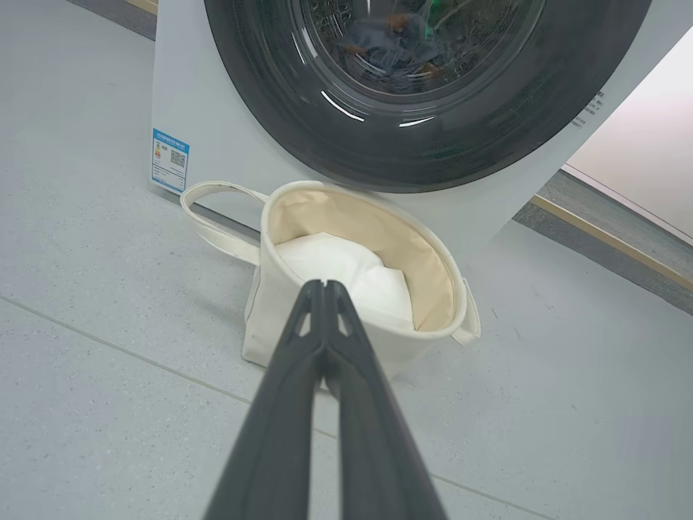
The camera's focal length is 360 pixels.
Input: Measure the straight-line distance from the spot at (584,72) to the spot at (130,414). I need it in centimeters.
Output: Around 66.3 centimeters, point to point.
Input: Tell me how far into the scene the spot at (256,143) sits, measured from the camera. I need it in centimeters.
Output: Close to 54.8 centimeters.
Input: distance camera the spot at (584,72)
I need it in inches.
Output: Looks like 15.1 inches.
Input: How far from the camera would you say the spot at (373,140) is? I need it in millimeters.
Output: Close to 484 millimeters.
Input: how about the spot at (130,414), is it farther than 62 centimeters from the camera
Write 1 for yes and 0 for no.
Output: 0
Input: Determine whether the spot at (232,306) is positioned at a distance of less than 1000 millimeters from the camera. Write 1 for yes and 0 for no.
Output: 1
